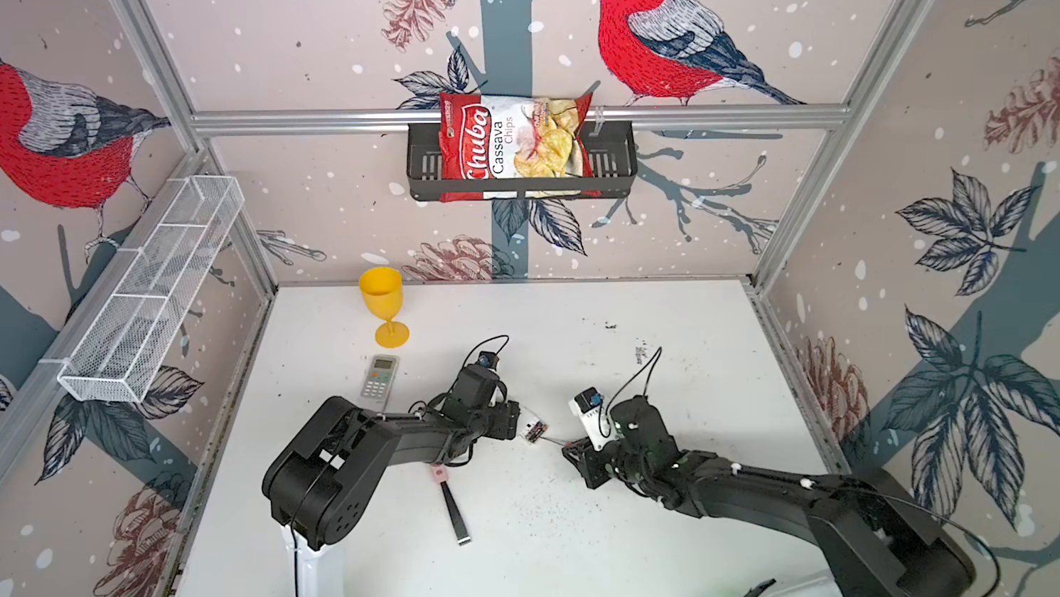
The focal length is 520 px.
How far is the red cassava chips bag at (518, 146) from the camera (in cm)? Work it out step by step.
True size ≈ 16.3 cm
Edge pixels: (515, 96), (520, 196)
Apparent size = sqrt((520 - 515)^2 + (196 - 96)^2) = 100 px
Distance from the camera = focal length * true size / apparent size = 520 * 16.3 / 100 = 84.8 cm
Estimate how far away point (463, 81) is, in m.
0.930
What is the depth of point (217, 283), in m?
1.075
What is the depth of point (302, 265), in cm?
123.0
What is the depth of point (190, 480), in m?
0.969
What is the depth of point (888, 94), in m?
0.889
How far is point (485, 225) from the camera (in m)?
1.165
